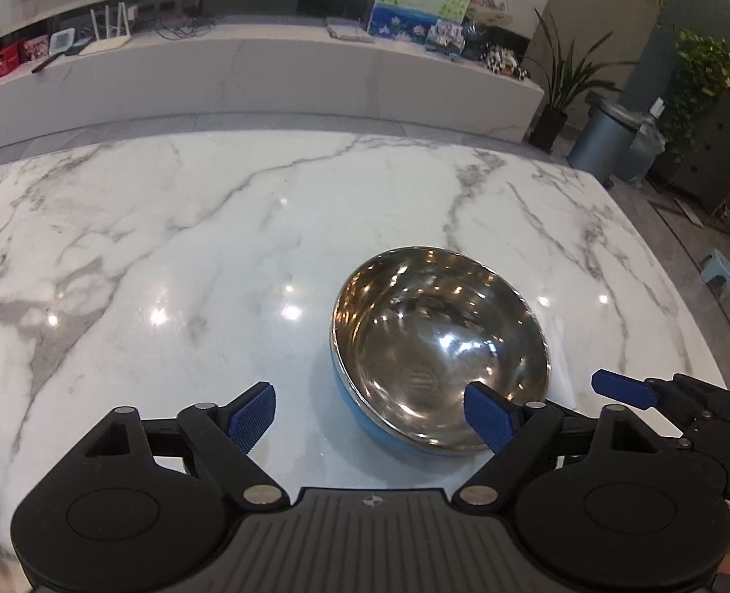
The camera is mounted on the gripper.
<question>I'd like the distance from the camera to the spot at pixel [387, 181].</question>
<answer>roughly 39.6 centimetres</answer>
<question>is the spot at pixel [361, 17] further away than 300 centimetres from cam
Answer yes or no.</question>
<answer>no</answer>
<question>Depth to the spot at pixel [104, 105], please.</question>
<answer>roughly 98.8 centimetres</answer>
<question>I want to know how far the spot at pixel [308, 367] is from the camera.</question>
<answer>roughly 24.6 centimetres</answer>
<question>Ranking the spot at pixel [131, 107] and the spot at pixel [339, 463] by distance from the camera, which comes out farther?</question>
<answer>the spot at pixel [131, 107]</answer>
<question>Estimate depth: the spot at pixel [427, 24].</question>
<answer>roughly 121.1 centimetres</answer>
